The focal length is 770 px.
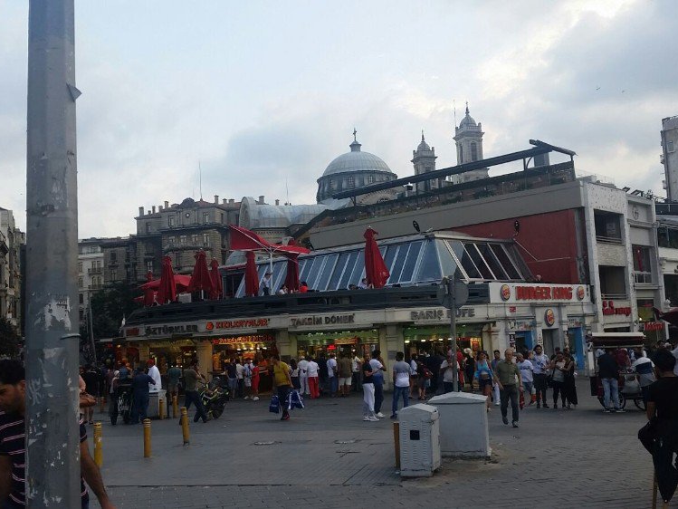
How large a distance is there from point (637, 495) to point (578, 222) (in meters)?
29.4

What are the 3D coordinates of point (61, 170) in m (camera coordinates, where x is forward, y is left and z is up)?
(4.18, 1.51, 0.46)

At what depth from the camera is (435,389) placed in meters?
26.6

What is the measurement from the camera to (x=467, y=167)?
41799mm

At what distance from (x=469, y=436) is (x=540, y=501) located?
2.84 meters

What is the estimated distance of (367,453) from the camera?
12.9 metres

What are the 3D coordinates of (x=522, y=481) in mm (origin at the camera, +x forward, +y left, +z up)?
(10039, -2412, -2976)

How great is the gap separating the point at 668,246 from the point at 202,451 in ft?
120

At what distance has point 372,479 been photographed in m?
10.6

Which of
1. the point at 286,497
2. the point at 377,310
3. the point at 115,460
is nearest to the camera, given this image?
the point at 286,497

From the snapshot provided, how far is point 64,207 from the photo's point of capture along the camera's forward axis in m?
4.15

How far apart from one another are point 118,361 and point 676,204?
3420cm

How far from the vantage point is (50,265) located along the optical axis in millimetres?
4045

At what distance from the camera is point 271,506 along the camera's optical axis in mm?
9138

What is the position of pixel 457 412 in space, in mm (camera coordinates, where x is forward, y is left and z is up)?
(11801, -1829, -2435)

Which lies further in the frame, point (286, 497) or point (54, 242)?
point (286, 497)

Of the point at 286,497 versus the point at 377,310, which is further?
the point at 377,310

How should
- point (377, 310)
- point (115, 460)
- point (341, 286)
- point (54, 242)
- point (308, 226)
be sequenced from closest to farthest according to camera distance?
point (54, 242) < point (115, 460) < point (377, 310) < point (341, 286) < point (308, 226)

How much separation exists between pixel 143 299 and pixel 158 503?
36465mm

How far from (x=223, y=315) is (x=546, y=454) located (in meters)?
22.0

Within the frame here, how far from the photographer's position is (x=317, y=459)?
40.6ft

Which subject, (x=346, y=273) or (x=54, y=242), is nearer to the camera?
(x=54, y=242)

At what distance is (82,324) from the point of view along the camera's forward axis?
7354 cm
